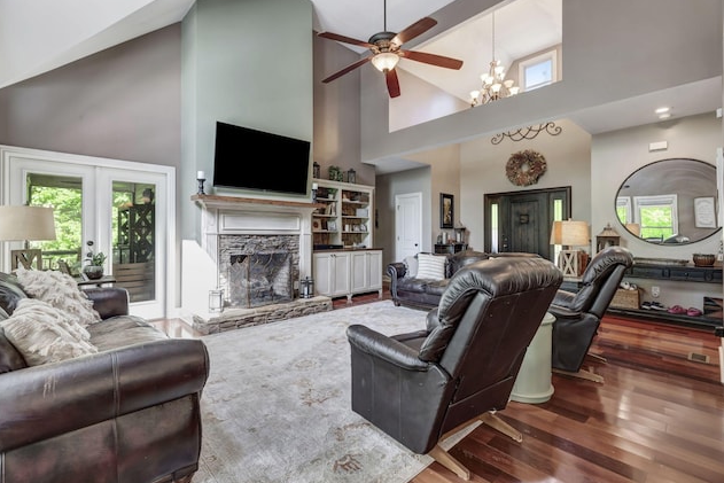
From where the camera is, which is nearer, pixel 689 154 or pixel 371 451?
pixel 371 451

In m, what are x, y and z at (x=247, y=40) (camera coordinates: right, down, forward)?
(-1.64, -2.87, 4.82)

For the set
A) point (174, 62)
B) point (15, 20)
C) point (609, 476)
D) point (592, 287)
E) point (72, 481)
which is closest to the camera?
point (72, 481)

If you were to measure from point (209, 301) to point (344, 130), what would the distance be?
4165 mm

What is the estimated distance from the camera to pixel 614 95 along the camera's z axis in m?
3.77

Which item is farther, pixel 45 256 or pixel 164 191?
pixel 164 191

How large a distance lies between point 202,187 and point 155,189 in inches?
38.1

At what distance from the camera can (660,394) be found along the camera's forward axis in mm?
2457

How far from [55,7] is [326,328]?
4341 millimetres

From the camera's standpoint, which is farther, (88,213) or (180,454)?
(88,213)

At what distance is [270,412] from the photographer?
7.28 feet

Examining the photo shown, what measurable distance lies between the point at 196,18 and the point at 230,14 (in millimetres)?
470

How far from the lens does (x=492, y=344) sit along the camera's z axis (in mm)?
1579

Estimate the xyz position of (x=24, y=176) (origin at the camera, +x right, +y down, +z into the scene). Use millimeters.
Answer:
(-3759, -729, 3773)

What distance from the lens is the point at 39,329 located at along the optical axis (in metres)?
1.36

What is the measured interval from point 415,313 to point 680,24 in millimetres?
4345

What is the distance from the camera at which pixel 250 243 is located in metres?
4.83

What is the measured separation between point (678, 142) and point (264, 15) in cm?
592

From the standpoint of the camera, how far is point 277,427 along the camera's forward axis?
205 cm

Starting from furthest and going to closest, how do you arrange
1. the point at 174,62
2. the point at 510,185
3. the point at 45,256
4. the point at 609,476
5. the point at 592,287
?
the point at 510,185 → the point at 174,62 → the point at 45,256 → the point at 592,287 → the point at 609,476

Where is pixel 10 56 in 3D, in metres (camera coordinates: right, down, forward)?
(-3.50, -1.84, 3.38)

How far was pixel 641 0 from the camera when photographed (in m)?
3.58

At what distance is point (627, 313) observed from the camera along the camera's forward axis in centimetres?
454
